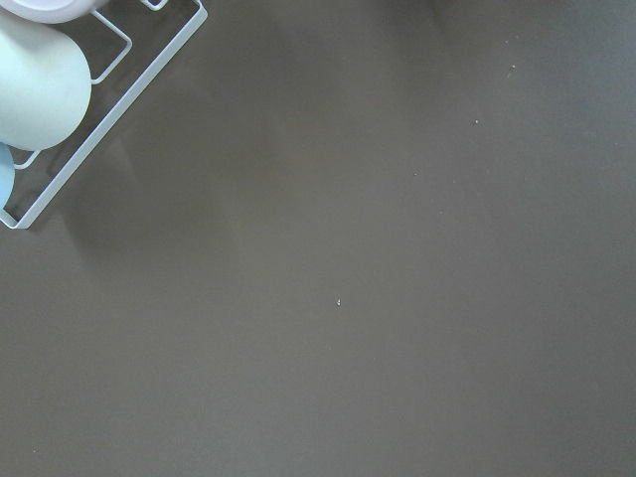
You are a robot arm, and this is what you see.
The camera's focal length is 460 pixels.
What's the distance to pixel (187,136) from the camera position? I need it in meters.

around 0.366 meters

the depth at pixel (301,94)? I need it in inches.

around 14.1 inches

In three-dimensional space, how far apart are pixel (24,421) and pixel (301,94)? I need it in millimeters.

around 352 millimeters

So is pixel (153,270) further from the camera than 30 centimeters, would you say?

yes

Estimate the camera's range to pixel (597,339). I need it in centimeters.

around 35.2 centimeters

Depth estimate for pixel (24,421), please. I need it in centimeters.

around 38.2 centimeters

